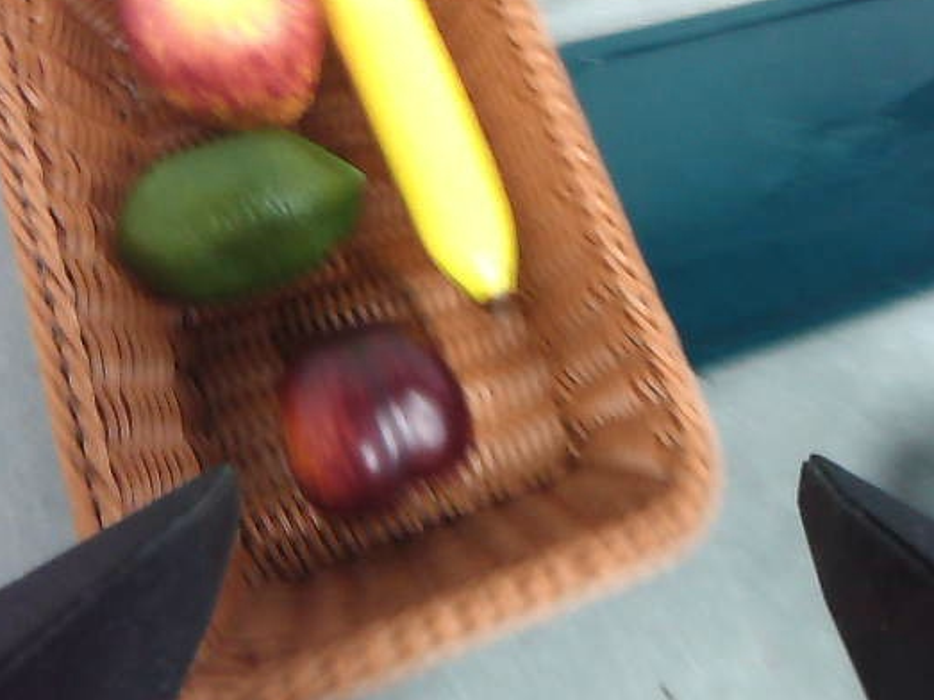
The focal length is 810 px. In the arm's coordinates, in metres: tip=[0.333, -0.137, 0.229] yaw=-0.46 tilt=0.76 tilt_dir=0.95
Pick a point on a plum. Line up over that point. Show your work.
Plum: pixel (370, 415)
Going straight down, the gripper lands at: (459, 559)
Gap right in the image: about -0.030 m
Gap up in the image: about 0.041 m
Image right, in the arm's axes = (cos(yaw), sin(yaw)) = (cos(-0.46), sin(-0.46)) = (0.896, -0.444)
Image up, in the arm's axes = (-sin(yaw), cos(yaw)) = (0.444, 0.896)
Move = gap right * image right + gap up * image up = -0.030 * (0.896, -0.444) + 0.041 * (0.444, 0.896) = (-0.009, 0.050) m
New position = tip + move = (0.333, -0.137) + (-0.009, 0.050) = (0.324, -0.087) m
Length of the move = sqrt((-0.009)^2 + 0.050^2) = 0.051 m
Lined up before the move (within 0.02 m)? 0.051 >= 0.02, so no
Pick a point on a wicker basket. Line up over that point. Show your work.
Wicker basket: pixel (652, 377)
Going straight down, the gripper lands at: (459, 559)
Gap right in the image: about 0.066 m
Gap up in the image: about 0.059 m
Image right, in the arm's axes = (cos(yaw), sin(yaw)) = (cos(-0.46), sin(-0.46)) = (0.896, -0.444)
Image up, in the arm's axes = (-sin(yaw), cos(yaw)) = (0.444, 0.896)
Move = gap right * image right + gap up * image up = 0.066 * (0.896, -0.444) + 0.059 * (0.444, 0.896) = (0.085, 0.024) m
New position = tip + move = (0.333, -0.137) + (0.085, 0.024) = (0.418, -0.113) m
Length of the move = sqrt(0.085^2 + 0.024^2) = 0.088 m
Lined up before the move (within 0.02 m)? 0.088 >= 0.02, so no
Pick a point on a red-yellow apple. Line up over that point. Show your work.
Red-yellow apple: pixel (220, 18)
Going straight down, the gripper lands at: (459, 559)
Gap right in the image: about -0.088 m
Gap up in the image: about 0.173 m
Image right, in the arm's axes = (cos(yaw), sin(yaw)) = (cos(-0.46), sin(-0.46)) = (0.896, -0.444)
Image up, in the arm's axes = (-sin(yaw), cos(yaw)) = (0.444, 0.896)
Move = gap right * image right + gap up * image up = -0.088 * (0.896, -0.444) + 0.173 * (0.444, 0.896) = (-0.002, 0.194) m
New position = tip + move = (0.333, -0.137) + (-0.002, 0.194) = (0.331, 0.057) m
Length of the move = sqrt((-0.002)^2 + 0.194^2) = 0.194 m
Lined up before the move (within 0.02 m)? 0.194 >= 0.02, so no
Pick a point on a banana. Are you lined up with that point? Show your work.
Banana: pixel (397, 58)
Going straight down, the gripper lands at: (459, 559)
Gap right in the image: about -0.029 m
Gap up in the image: about 0.180 m
Image right, in the arm's axes = (cos(yaw), sin(yaw)) = (cos(-0.46), sin(-0.46)) = (0.896, -0.444)
Image up, in the arm's axes = (-sin(yaw), cos(yaw)) = (0.444, 0.896)
Move = gap right * image right + gap up * image up = -0.029 * (0.896, -0.444) + 0.180 * (0.444, 0.896) = (0.054, 0.174) m
New position = tip + move = (0.333, -0.137) + (0.054, 0.174) = (0.387, 0.037) m
Length of the move = sqrt(0.054^2 + 0.174^2) = 0.182 m
Lined up (within 0.02 m)? 0.182 >= 0.02, so no
